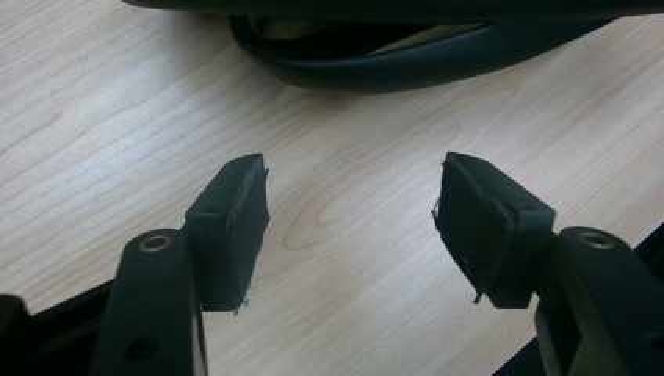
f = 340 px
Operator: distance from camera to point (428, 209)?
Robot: I'd estimate 20 centimetres.
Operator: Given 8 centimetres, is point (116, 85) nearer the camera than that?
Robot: Nope
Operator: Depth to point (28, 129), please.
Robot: It's 18 centimetres away.
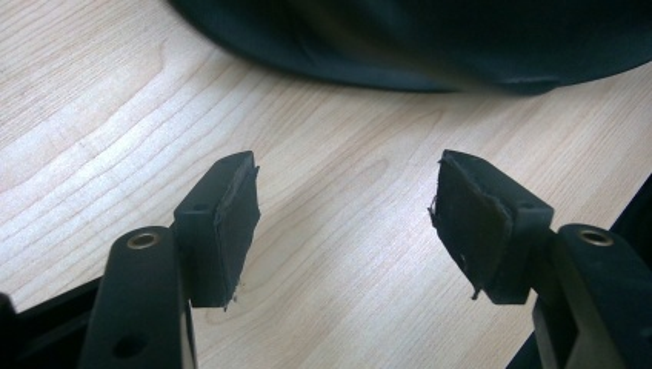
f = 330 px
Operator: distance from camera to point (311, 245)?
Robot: I'd estimate 18 centimetres.
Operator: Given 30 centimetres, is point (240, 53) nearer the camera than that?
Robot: Yep
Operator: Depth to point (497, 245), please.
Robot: It's 8 centimetres away.
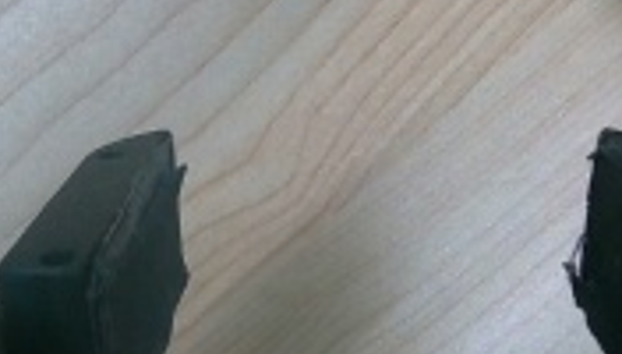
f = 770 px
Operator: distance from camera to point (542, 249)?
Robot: I'd estimate 15 centimetres.
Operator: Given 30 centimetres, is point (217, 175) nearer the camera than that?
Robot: Yep
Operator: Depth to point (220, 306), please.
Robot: It's 14 centimetres away.
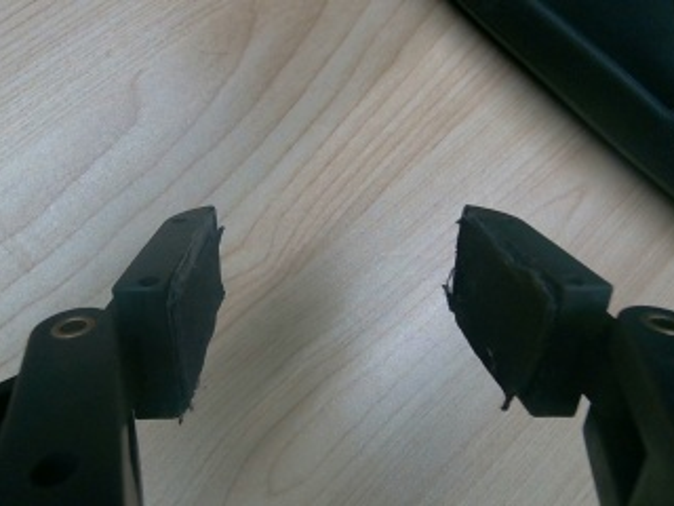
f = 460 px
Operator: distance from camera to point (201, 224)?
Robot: I'd estimate 10 centimetres.
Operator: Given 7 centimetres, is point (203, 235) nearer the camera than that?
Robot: Nope
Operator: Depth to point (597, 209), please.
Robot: It's 18 centimetres away.
